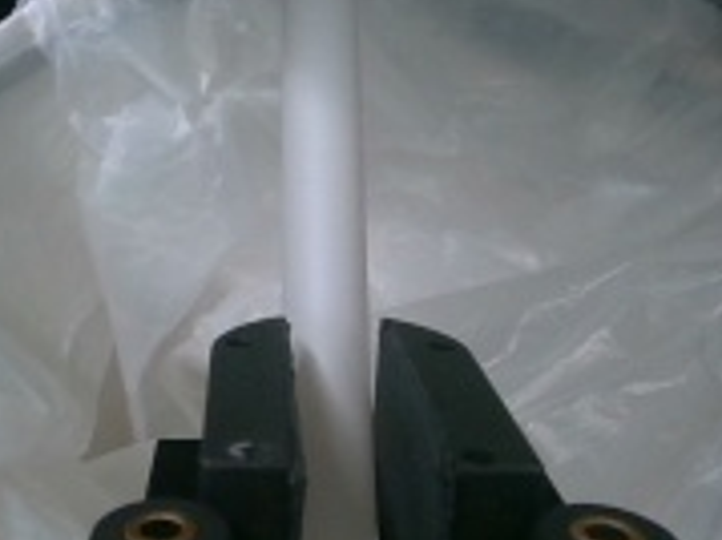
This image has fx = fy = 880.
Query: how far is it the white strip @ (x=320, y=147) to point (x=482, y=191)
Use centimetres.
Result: Roughly 9.9 cm.
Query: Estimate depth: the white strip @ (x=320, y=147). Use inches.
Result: It's 4.5 in away.
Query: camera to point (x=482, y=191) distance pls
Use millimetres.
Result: It's 207 mm away.
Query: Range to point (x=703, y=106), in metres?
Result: The depth is 0.195 m.
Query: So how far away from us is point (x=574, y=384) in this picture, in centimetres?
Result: It's about 17.7 cm away.
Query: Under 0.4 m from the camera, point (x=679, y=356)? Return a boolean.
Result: True
